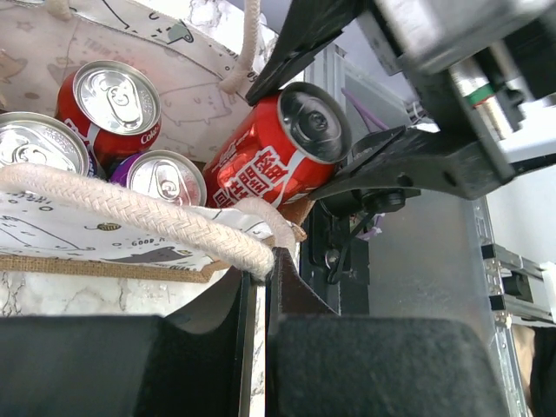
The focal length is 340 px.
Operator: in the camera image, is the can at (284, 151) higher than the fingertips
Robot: yes
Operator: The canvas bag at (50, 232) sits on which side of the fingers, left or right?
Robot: left
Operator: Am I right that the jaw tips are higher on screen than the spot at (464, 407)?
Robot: yes
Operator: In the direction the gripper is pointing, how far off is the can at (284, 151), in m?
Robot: 0.067 m
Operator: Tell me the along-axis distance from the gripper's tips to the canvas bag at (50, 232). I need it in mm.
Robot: 32 mm
